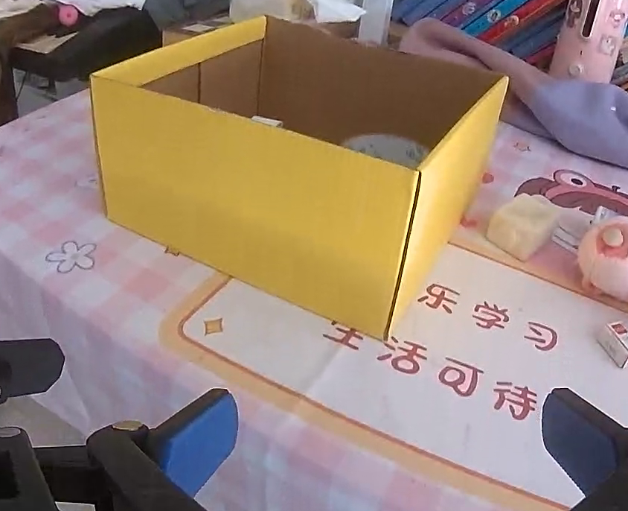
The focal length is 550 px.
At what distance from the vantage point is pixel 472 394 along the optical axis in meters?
0.30

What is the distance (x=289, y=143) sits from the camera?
286 mm

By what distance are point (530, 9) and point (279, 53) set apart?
0.41 metres

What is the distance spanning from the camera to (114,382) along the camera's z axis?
13.25 inches

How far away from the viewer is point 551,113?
571 mm

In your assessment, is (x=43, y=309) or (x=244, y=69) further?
(x=244, y=69)

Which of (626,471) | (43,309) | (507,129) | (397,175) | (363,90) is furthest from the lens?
(507,129)

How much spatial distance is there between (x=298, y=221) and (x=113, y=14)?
2.166ft

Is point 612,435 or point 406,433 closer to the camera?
point 612,435

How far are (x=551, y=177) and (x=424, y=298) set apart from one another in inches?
10.29

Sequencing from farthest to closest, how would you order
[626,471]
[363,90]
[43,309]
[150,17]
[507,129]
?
[150,17], [507,129], [363,90], [43,309], [626,471]

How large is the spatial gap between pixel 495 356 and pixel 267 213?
0.538 feet

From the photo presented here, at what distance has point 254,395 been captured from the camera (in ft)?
0.96

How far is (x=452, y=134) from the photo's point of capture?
0.986 ft

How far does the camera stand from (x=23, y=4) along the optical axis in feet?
2.58

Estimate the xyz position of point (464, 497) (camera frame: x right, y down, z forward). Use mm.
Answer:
(72, 120, 249)

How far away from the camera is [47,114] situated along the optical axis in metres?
0.56

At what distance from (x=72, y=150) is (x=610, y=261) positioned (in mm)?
476

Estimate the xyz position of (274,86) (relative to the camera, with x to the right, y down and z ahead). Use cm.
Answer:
(-4.0, -16.2, 51.9)

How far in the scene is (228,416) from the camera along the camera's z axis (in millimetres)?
121

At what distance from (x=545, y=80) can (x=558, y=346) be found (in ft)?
1.24

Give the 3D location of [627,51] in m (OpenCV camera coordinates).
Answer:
(0.425, -0.288, 0.643)

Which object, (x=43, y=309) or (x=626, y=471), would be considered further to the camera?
(x=43, y=309)
